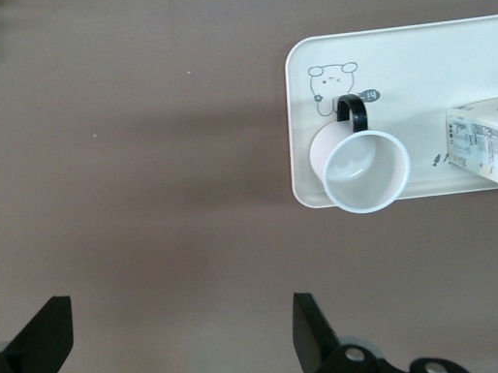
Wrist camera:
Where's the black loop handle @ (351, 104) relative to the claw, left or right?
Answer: right
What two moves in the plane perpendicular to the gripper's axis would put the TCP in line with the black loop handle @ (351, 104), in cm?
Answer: 16.3 cm right, then 10.2 cm up
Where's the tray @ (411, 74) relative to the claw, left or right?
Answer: right
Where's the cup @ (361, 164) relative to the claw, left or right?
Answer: right
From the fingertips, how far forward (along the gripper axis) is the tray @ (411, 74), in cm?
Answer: approx. 30.3 cm
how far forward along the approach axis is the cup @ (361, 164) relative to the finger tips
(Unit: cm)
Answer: approx. 33.0 cm
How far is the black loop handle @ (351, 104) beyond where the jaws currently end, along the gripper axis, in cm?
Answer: approx. 24.8 cm
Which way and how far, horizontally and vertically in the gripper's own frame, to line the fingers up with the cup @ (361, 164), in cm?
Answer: 21.1 cm right, then 3.0 cm up
